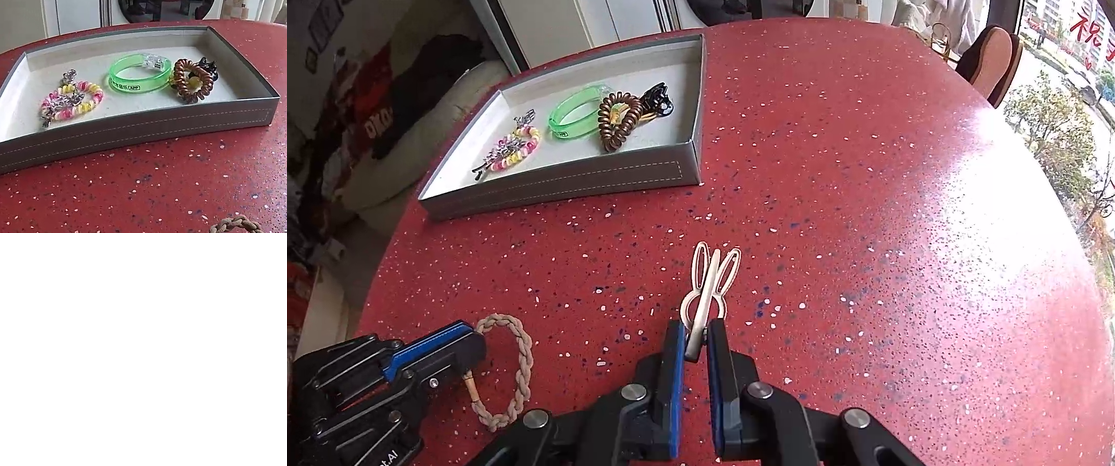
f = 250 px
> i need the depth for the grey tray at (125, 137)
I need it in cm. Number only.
21.3
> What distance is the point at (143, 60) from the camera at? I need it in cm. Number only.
32.3
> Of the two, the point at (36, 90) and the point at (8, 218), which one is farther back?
point at (36, 90)
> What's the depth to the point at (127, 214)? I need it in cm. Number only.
16.8
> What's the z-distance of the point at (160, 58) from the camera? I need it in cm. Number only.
30.6
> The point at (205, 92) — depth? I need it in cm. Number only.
24.9
